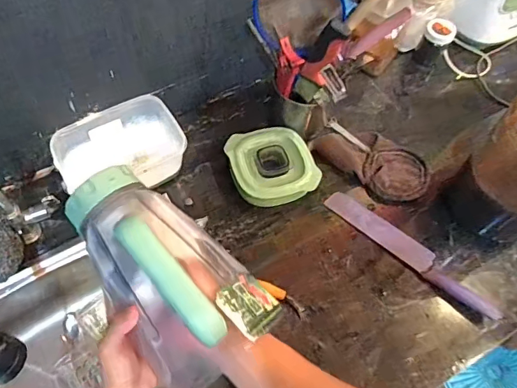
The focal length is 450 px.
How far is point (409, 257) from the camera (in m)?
0.71
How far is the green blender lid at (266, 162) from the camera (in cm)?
76.6
